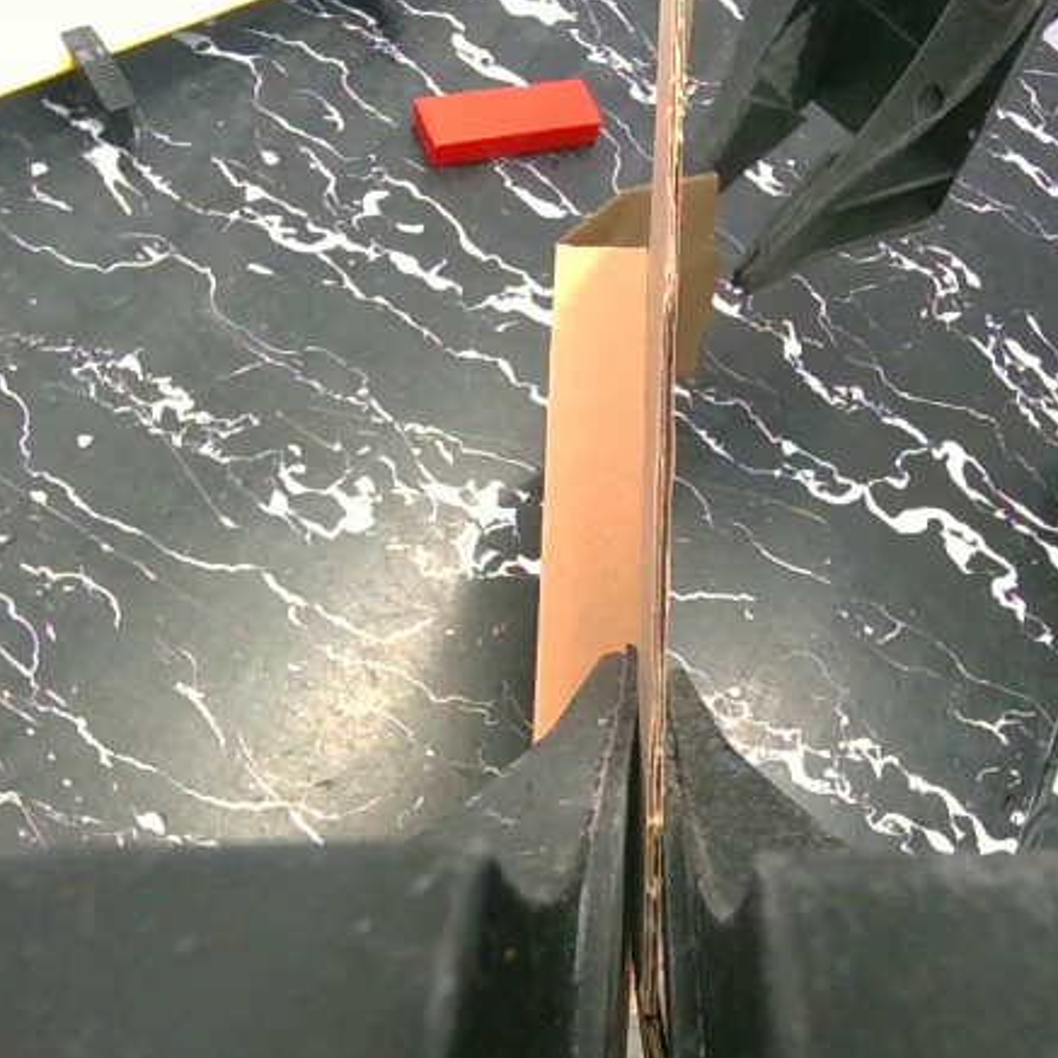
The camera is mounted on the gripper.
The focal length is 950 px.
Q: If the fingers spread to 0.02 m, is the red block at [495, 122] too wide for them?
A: yes
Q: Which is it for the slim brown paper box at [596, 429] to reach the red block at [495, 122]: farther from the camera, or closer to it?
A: farther
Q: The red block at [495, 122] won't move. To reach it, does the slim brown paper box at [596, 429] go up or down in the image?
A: up
